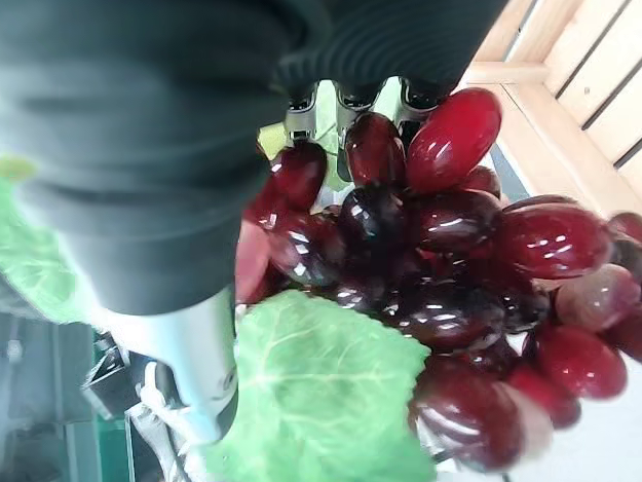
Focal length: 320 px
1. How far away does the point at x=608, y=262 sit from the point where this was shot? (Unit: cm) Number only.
11.5
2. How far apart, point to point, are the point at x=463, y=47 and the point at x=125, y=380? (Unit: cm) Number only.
17.3
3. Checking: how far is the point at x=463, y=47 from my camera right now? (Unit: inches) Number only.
3.2
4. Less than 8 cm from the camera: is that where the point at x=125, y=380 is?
No
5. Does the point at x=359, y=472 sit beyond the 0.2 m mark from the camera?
No
